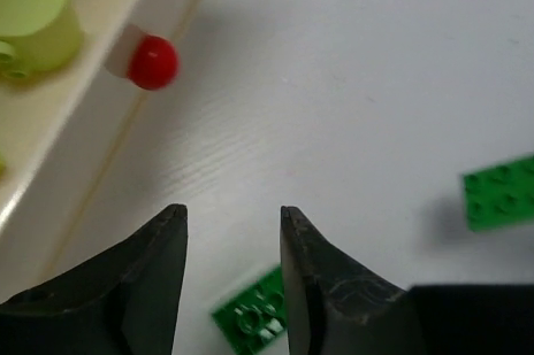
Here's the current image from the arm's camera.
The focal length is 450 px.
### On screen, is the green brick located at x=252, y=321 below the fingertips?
yes

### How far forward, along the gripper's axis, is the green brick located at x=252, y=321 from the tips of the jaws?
0.7 cm

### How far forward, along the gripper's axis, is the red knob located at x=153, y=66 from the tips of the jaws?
4.2 cm

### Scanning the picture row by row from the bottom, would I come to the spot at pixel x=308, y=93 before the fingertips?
no

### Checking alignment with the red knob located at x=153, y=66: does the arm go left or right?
left

